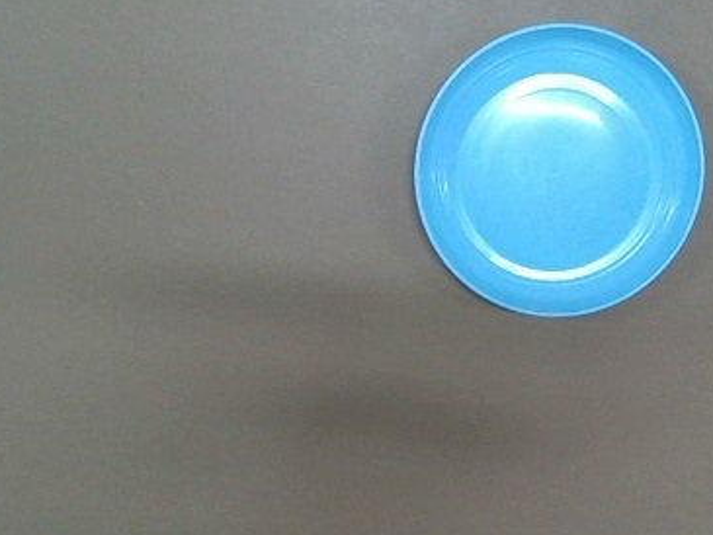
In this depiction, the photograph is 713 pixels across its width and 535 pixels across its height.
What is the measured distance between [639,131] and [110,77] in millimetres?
364

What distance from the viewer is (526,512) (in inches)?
22.32

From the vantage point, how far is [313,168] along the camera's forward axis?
539mm

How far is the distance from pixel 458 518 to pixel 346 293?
0.20 m

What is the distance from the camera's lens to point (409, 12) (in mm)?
517

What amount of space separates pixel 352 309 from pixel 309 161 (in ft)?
0.36

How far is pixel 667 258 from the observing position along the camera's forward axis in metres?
0.51

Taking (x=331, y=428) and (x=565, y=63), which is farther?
(x=331, y=428)

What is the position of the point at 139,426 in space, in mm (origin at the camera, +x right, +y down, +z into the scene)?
(-160, 119, 581)

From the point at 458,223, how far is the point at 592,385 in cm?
16.0

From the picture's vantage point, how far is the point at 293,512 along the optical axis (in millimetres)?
582

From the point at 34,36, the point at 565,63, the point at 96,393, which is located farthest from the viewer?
the point at 96,393

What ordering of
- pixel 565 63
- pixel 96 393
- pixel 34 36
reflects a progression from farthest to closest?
pixel 96 393 > pixel 34 36 > pixel 565 63

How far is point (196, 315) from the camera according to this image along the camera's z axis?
22.17 inches

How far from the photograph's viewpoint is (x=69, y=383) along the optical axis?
580mm

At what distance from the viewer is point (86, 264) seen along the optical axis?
22.20 inches

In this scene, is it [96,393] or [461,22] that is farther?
[96,393]

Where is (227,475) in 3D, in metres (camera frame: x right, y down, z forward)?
(-0.096, 0.158, 0.581)

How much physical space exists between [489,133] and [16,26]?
324 millimetres

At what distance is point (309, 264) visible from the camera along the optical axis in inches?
21.67

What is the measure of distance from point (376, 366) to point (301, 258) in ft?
0.31

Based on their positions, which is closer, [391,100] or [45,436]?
[391,100]

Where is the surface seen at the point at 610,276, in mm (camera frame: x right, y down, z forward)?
(180, 6, 522)
